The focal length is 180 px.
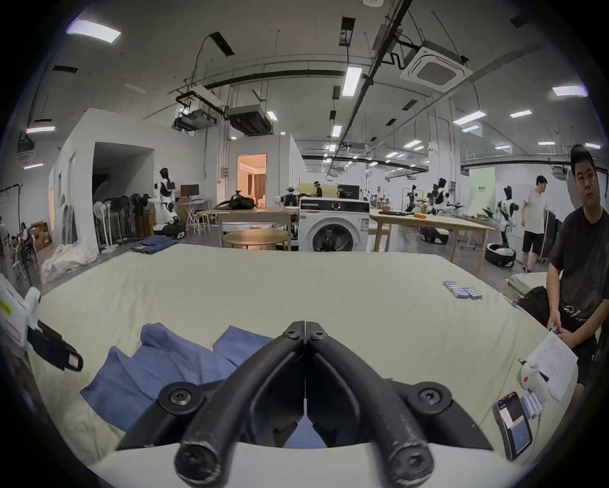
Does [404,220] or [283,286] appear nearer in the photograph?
[283,286]

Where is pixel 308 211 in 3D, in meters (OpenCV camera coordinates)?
(0.031, -0.260, 1.436)

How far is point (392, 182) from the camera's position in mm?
7022

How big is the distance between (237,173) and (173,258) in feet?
20.242

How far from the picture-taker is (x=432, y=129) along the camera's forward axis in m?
4.595

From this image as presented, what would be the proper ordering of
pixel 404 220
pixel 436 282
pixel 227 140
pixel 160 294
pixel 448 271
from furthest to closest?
pixel 227 140 → pixel 404 220 → pixel 448 271 → pixel 436 282 → pixel 160 294

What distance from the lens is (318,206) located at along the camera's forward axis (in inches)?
55.95

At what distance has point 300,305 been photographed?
488mm

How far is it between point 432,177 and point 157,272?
24.457 ft

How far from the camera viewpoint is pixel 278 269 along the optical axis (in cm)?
73.4

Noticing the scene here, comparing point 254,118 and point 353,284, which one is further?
point 254,118

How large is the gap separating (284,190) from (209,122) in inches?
140.88

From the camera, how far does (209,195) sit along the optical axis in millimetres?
5496

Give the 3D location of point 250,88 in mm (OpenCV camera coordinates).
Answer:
(-2027, -5862, 4957)

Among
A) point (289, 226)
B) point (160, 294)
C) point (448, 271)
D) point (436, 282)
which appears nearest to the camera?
point (160, 294)

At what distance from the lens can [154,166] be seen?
340.9 centimetres

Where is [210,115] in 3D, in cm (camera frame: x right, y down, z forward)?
(-306.3, -420.3, 439.9)

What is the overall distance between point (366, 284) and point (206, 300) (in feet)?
1.745

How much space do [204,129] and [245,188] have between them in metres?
2.760

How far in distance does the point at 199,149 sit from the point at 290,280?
21.816 feet

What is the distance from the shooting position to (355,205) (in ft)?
4.603

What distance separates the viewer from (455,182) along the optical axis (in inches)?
180.40

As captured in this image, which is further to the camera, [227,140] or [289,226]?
[227,140]
